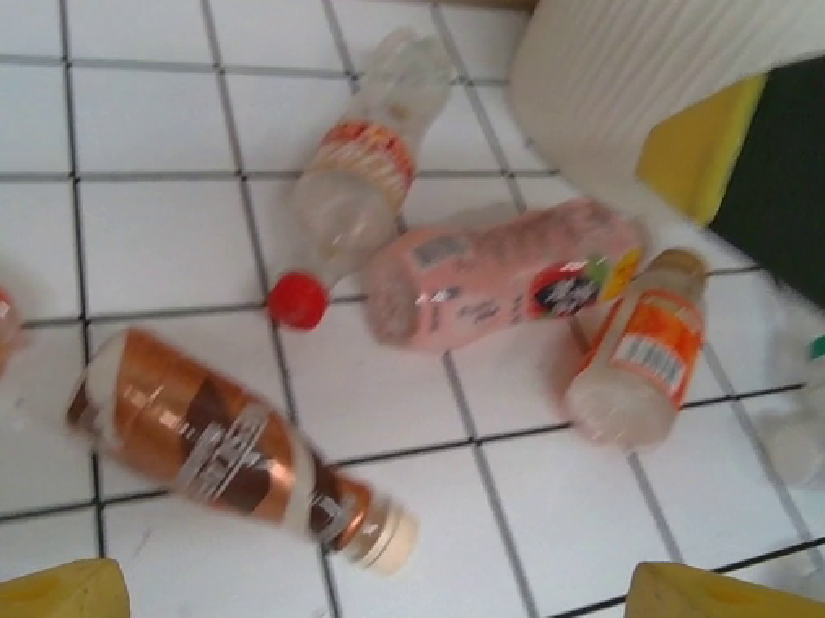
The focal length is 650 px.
If pixels are streamed from the bottom row upward, does the red cap near x=296, y=301 arrive after the brown Nescafe bottle near x=181, y=423?
yes
To get the brown Nescafe bottle near x=181, y=423 centred in the shot as soon as possible, should the camera turn left or right?
left
Which way, left or right, should the robot turn its wrist to bring the brown Nescafe bottle near x=181, y=423 to the middle of the picture?
left
